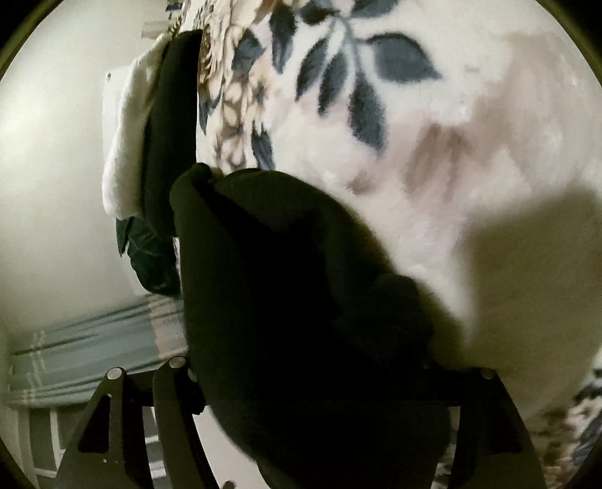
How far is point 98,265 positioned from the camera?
1.44 m

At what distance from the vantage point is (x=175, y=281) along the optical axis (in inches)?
50.24

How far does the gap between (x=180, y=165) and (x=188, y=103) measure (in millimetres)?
104

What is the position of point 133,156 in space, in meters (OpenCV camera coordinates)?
(-0.275, -0.166, 0.288)

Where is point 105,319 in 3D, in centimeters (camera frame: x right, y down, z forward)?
(-183.3, 61.2, 157.5)

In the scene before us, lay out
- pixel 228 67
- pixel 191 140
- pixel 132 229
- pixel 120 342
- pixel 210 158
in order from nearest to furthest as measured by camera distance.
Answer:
pixel 228 67 → pixel 210 158 → pixel 191 140 → pixel 132 229 → pixel 120 342

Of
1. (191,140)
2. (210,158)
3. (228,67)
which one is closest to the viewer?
(228,67)

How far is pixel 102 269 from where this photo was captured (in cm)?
148.4

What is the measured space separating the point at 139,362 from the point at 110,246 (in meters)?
0.96

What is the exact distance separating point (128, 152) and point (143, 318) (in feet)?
6.48

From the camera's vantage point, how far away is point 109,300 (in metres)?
1.65

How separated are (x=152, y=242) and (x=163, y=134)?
978 millimetres

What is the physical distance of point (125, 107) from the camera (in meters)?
0.21

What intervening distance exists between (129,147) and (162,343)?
175.5 centimetres

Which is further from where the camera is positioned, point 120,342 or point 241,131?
point 120,342

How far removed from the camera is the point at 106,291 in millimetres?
1592

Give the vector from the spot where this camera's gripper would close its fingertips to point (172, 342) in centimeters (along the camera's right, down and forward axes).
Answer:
(-100.8, 66.7, 144.2)

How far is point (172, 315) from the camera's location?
181.2 cm

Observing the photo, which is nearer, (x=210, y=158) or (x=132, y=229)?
(x=210, y=158)

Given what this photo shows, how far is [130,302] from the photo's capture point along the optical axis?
1819mm

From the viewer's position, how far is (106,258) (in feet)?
4.81

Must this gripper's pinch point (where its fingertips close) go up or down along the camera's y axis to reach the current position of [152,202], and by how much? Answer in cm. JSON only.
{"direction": "up", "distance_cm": 12.6}

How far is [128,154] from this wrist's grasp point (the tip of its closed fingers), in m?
0.38

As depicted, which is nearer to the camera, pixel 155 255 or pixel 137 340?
pixel 155 255

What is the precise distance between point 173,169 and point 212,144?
15.4 centimetres

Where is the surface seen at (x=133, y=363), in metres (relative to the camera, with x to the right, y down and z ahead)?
(-1.276, 0.843, 1.313)
